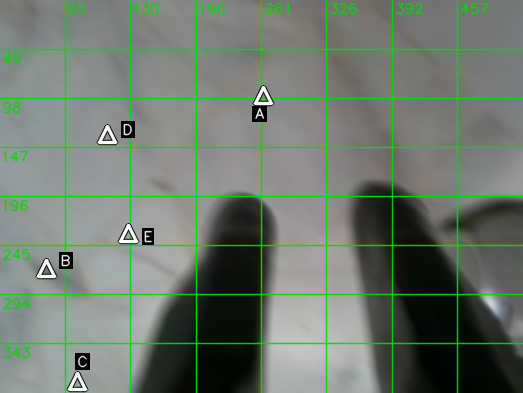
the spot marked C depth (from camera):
741 mm.
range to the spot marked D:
714 mm.
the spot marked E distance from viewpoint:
713 mm.
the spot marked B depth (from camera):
743 mm.
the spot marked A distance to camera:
664 mm.
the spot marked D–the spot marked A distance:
275 mm.
